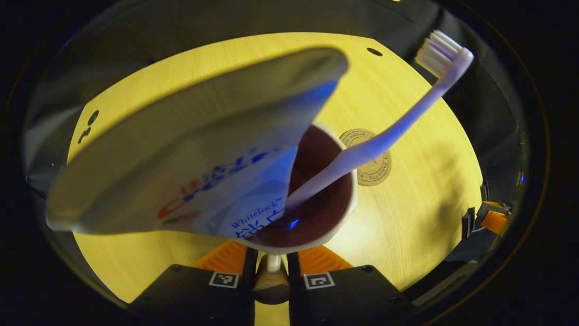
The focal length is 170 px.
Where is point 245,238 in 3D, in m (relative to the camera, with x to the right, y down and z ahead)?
(-0.020, 0.041, 0.072)

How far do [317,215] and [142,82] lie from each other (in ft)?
1.559

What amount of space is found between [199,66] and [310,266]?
0.414 metres

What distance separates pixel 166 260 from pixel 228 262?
169mm

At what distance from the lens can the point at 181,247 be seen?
159 millimetres

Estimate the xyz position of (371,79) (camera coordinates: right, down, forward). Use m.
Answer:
(0.192, -0.211, 0.308)

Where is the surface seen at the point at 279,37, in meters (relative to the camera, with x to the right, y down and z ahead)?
(-0.018, -0.384, 0.333)

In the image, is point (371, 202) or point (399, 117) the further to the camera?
point (399, 117)

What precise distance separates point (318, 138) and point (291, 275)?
0.090 m

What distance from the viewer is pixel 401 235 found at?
19.7cm

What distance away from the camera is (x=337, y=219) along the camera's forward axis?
0.259 ft

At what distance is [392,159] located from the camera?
0.240m

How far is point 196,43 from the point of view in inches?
10.74

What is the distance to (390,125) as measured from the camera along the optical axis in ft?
0.871

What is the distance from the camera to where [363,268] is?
0.069 meters

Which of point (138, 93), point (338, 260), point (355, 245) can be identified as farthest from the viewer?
point (138, 93)

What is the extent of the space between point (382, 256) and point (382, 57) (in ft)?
1.918

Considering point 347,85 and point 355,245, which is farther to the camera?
point 347,85

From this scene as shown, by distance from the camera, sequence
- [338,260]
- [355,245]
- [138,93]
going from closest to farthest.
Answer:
[338,260]
[355,245]
[138,93]

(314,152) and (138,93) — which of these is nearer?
(314,152)

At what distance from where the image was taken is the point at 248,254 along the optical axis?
0.093m

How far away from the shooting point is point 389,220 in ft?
0.668

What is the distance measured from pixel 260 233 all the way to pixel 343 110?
0.828ft
